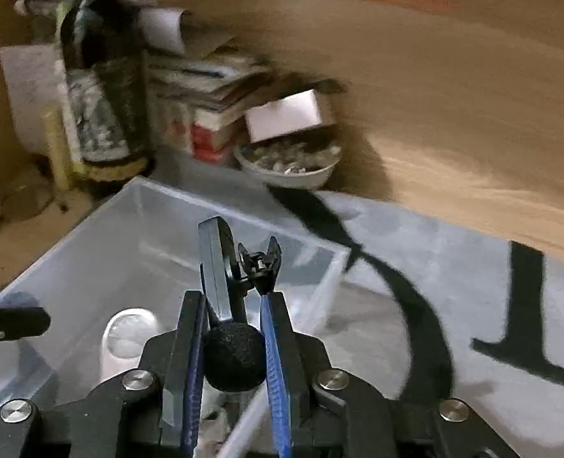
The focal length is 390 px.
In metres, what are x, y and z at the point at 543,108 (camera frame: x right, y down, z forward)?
(0.270, -0.115, 0.320)

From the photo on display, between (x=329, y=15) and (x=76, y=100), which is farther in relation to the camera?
(x=329, y=15)

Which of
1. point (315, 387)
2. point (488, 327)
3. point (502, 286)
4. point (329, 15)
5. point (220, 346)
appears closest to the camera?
point (315, 387)

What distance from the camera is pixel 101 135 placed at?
310mm

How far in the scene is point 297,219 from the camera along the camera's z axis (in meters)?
0.37

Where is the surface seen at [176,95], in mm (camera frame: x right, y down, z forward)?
(-99, -127, 351)

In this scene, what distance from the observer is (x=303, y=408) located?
75 mm

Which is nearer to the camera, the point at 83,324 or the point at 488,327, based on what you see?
the point at 83,324

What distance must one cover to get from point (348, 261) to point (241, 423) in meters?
0.20

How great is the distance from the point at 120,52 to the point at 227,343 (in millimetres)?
274

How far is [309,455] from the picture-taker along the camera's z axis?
2.73 inches

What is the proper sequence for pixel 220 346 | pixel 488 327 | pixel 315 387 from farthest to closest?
pixel 488 327, pixel 220 346, pixel 315 387

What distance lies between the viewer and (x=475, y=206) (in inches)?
16.18

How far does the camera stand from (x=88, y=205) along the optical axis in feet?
1.28

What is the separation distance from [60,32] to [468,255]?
16.68 inches

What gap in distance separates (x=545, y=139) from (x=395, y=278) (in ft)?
0.73

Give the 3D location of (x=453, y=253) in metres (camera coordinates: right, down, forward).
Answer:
(0.164, 0.025, 0.350)

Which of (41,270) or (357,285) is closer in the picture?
(41,270)

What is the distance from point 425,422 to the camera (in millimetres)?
74

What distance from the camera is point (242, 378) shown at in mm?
111

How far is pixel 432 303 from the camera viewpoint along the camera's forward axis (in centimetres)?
30.5

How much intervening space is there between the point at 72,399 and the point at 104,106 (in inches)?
9.18

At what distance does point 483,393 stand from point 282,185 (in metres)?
0.26
